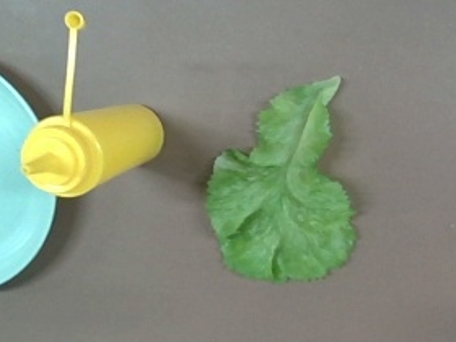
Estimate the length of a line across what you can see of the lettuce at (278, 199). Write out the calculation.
Actual size ≈ 14.3 cm
Endpoints: (268, 104), (288, 280)
Size in the image = √((288 - 268)² + (280 - 104)²) = 177 px
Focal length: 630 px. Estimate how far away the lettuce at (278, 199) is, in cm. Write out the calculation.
Depth = focal length · actual size / size in the image = 630 · 14.3 / 177 = 50.9 cm
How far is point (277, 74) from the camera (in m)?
0.485
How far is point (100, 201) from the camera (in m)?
0.517
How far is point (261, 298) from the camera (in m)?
0.532
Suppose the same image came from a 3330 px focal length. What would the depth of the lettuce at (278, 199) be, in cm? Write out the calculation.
Depth = focal length · actual size / size in the image = 3330 · 14.3 / 177 = 269.0 cm
